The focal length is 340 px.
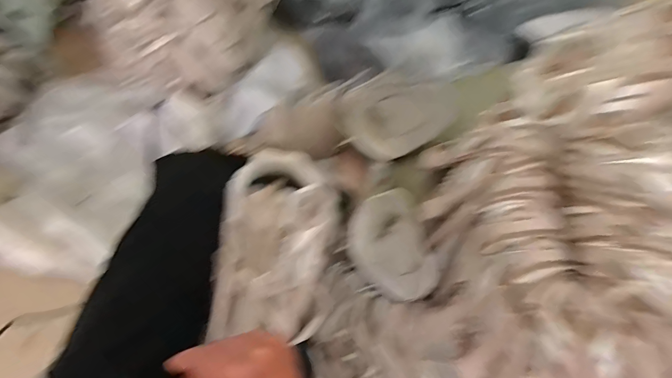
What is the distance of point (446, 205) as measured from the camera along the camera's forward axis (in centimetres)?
57.2

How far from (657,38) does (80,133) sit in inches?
45.03

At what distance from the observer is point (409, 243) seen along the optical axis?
631mm

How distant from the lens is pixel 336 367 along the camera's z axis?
0.663 meters

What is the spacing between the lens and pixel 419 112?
0.783 meters

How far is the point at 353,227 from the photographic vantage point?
735 millimetres

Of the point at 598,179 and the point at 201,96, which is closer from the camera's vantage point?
the point at 598,179

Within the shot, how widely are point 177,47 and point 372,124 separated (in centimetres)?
46.3

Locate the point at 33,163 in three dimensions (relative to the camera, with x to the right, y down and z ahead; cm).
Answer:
(-76.3, -6.5, 86.1)

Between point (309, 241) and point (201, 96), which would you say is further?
point (201, 96)

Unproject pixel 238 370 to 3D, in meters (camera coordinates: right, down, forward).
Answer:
(-0.071, 0.132, 0.248)

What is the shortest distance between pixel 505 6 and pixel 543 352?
0.939 m

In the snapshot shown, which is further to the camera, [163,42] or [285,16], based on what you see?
[285,16]

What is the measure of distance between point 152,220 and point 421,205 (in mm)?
429

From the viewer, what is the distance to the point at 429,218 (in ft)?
1.950

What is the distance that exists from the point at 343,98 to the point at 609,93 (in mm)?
512

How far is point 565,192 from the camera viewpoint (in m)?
0.523

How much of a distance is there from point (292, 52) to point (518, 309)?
86.5cm

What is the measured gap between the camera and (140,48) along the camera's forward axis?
74.6 centimetres

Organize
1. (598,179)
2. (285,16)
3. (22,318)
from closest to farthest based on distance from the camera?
(598,179), (22,318), (285,16)

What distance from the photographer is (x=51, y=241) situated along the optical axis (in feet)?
2.196

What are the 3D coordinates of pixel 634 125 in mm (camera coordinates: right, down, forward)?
(400, -85, 458)

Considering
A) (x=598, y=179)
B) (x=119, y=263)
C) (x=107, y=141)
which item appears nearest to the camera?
(x=119, y=263)
